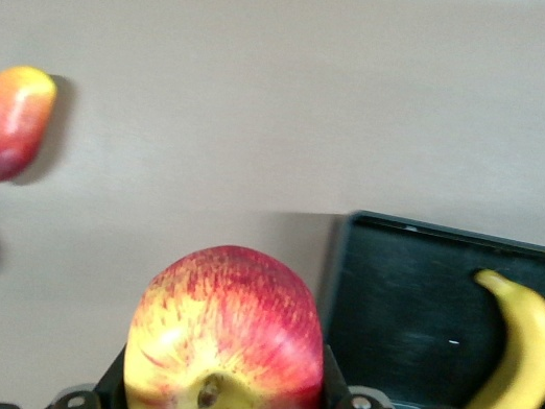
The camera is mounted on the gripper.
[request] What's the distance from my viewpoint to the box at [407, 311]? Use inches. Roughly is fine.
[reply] 17 in
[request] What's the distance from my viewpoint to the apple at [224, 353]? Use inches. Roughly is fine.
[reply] 5 in
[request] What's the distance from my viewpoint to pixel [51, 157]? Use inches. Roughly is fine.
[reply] 16 in
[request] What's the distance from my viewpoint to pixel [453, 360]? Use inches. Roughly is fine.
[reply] 17 in
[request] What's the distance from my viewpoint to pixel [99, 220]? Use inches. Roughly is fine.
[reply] 16 in
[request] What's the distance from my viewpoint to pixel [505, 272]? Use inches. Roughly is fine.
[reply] 17 in
